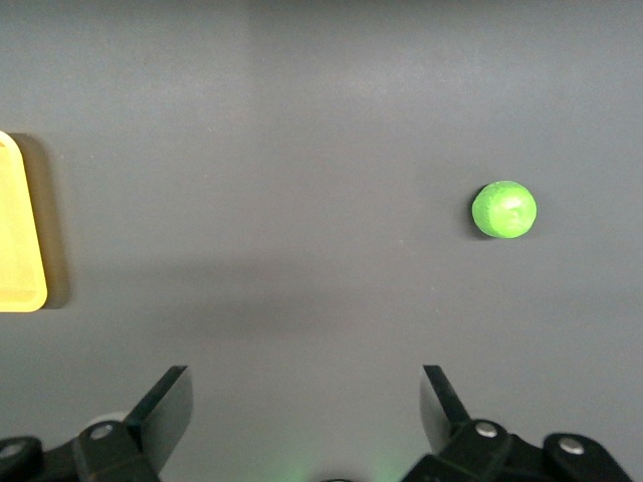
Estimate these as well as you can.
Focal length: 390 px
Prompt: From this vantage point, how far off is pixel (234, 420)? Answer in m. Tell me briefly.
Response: Seen from the camera, pixel (234, 420) lies at a depth of 0.64 m.

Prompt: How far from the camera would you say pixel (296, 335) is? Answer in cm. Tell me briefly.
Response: From where the picture was taken, pixel (296, 335) is about 60 cm away.

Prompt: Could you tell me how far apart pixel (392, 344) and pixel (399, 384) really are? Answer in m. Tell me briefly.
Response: The straight-line distance between pixel (392, 344) and pixel (399, 384) is 0.07 m.

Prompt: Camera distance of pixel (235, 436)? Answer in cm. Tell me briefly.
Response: Relative to the camera, pixel (235, 436) sits at a depth of 65 cm.

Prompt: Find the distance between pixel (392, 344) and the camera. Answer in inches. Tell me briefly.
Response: Pixel (392, 344) sits 23 in from the camera.

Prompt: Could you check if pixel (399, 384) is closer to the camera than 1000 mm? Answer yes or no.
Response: Yes

